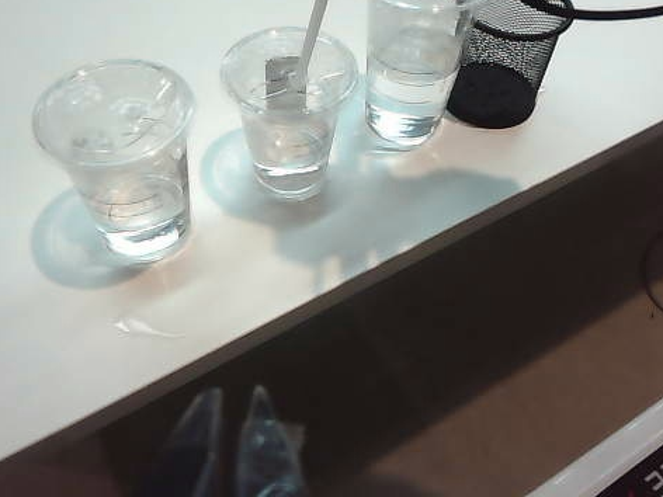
How long is a straight line from the fingertips to the small cup at 290,111? Give it in cm. Leave out the unit.
33.9
